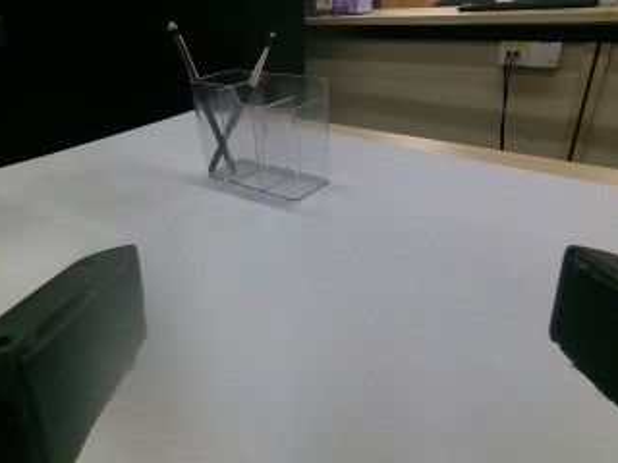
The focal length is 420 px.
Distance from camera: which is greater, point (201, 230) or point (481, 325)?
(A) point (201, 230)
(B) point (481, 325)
A

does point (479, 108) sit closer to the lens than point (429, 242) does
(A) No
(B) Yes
A

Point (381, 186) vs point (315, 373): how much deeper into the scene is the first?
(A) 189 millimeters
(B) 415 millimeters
A

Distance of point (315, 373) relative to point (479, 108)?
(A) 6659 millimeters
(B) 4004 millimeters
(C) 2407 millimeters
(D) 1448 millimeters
D

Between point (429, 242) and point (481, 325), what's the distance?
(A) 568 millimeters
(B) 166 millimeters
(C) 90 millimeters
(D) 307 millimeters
C

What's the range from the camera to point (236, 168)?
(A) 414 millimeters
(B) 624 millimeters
A

